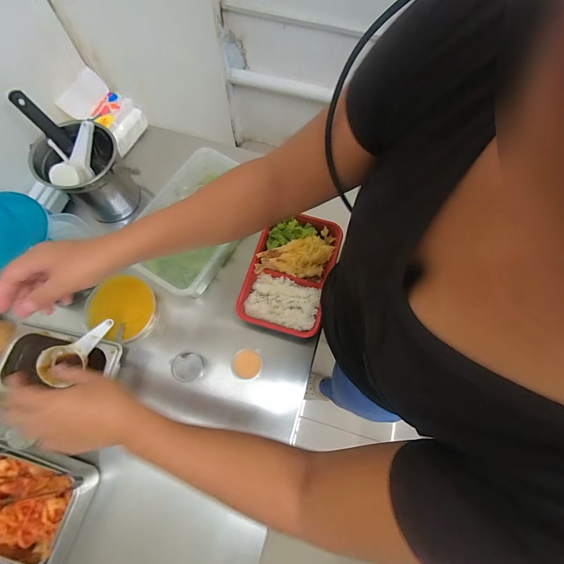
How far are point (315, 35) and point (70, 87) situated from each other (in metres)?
0.886

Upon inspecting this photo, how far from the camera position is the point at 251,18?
106.7 centimetres

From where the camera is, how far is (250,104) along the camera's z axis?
141.0 centimetres

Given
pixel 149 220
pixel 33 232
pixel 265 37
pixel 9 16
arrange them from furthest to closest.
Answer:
pixel 265 37, pixel 9 16, pixel 33 232, pixel 149 220

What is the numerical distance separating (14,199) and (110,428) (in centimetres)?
33.4

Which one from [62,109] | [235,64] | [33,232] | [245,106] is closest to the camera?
[33,232]

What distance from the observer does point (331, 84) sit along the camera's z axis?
123.1 centimetres

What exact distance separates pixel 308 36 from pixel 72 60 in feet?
2.775

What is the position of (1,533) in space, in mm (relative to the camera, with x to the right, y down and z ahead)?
(-368, 330, 391)

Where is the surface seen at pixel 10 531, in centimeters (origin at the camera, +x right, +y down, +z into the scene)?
(-35.5, 32.6, 38.9)

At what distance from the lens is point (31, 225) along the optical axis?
16.32 inches

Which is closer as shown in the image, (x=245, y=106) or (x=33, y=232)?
(x=33, y=232)

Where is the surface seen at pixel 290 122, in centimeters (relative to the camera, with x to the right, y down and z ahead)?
(4.3, -81.3, 152.1)

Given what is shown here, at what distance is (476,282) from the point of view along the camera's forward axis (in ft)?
0.584

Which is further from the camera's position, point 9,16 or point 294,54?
point 294,54

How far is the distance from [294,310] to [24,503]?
45.0 centimetres

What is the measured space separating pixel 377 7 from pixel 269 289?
3.582 ft

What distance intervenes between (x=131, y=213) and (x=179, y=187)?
0.431ft

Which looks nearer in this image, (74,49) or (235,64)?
(74,49)

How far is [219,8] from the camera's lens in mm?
1058

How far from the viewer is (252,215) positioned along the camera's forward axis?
1.184 ft

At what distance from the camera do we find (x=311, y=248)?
53.2 cm

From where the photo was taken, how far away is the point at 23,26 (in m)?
0.496
